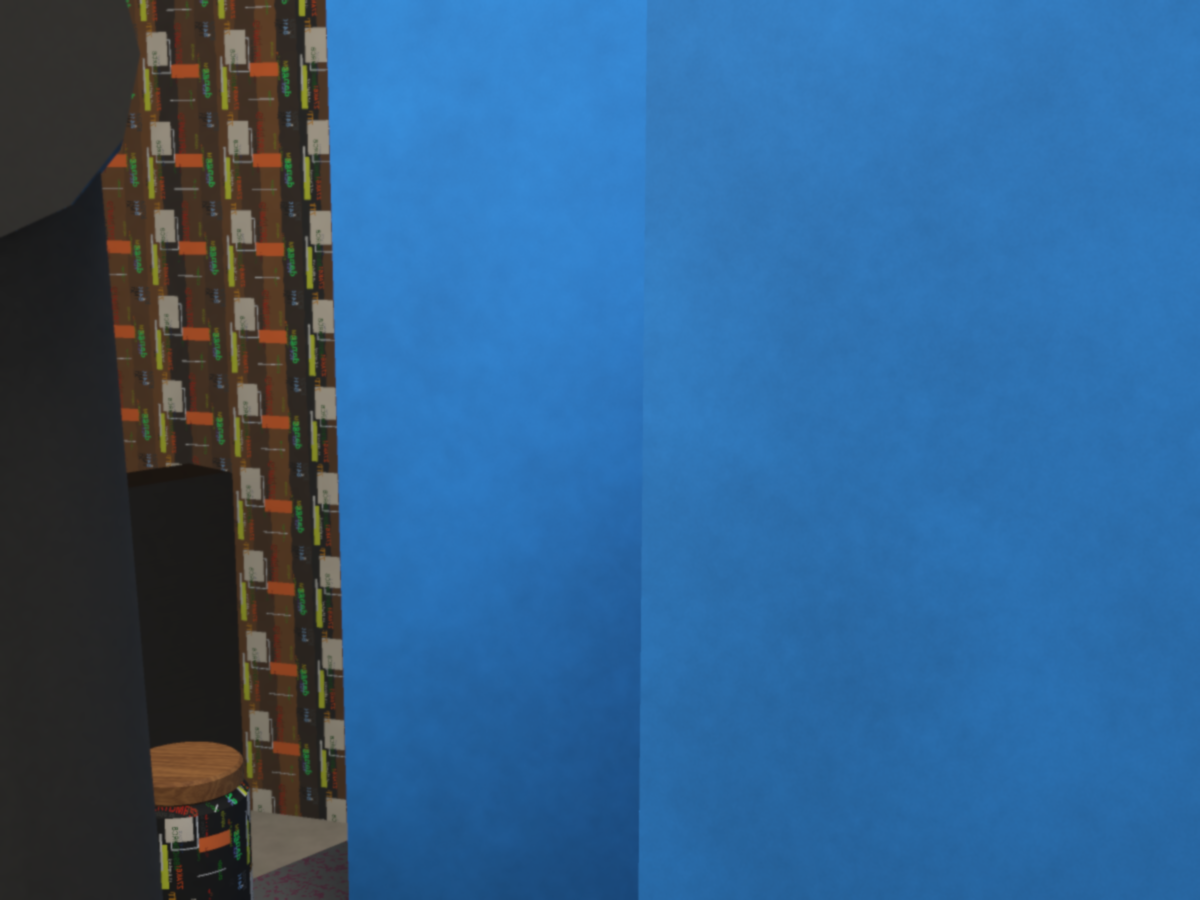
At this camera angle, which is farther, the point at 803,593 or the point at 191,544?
the point at 191,544

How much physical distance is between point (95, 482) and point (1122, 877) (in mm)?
292

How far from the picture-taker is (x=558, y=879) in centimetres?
89.3

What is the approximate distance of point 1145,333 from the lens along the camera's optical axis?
380 millimetres

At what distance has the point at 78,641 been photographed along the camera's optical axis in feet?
0.86

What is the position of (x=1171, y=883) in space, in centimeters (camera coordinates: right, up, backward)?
(15.3, -11.6, -39.7)

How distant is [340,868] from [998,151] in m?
0.84

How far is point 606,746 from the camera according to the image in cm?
87.1

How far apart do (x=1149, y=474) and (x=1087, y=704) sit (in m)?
0.07

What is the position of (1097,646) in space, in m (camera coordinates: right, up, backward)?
(0.133, -0.053, -0.398)

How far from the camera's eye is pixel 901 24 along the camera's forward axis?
40.0 cm

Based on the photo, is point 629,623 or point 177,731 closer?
point 629,623

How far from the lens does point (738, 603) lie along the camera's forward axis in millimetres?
451

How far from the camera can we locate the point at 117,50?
0.23 metres

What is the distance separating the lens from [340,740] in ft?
11.10

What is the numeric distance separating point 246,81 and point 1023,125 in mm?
3012
